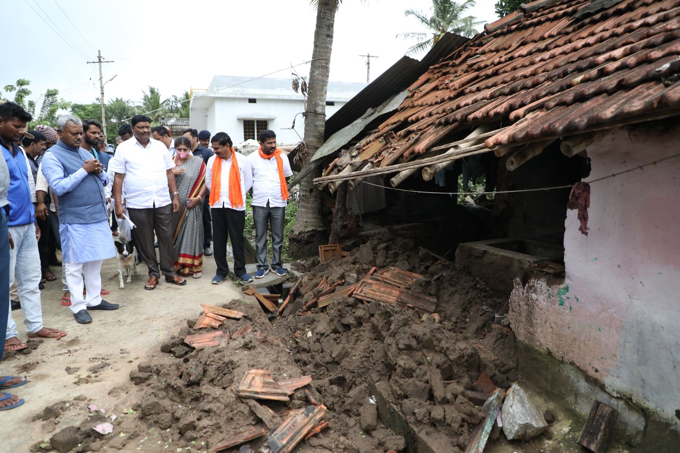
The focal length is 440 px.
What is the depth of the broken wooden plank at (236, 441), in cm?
313.1
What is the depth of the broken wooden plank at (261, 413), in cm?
335.2
